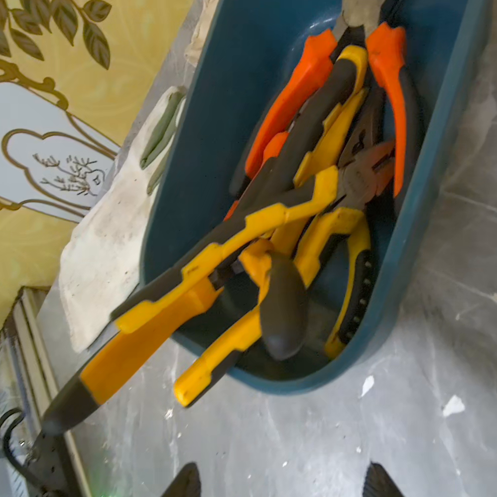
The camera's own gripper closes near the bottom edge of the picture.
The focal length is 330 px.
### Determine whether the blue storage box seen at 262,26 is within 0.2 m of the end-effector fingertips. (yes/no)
no

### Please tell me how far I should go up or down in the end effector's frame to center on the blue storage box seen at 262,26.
up by 0.138 m

